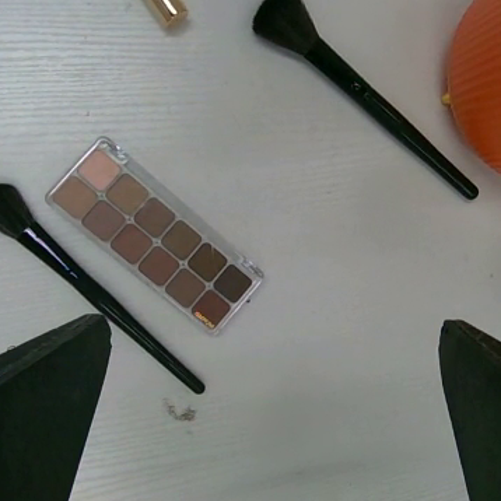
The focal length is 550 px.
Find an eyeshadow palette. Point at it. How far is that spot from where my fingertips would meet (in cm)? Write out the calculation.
Where the fingertips would meet: pixel (270, 328), depth ≈ 14.9 cm
Eyeshadow palette: pixel (108, 195), depth ≈ 32.2 cm
Forward = object depth - fingertip depth = 32.2 - 14.9 = 17.3 cm
Right of the fingertips ≈ -10.2 cm
Down from the fingertips ≈ -5.9 cm
Distance = sqrt(forward^2 + right^2 + down^2) = sqrt(17.3^2 + (-10.2)^2 + (-5.9)^2) = 20.9 cm
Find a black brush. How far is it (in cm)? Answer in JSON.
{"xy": [283, 20], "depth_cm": 33.0}
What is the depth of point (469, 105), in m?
0.336
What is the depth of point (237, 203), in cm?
34.5
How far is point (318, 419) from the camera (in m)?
0.369
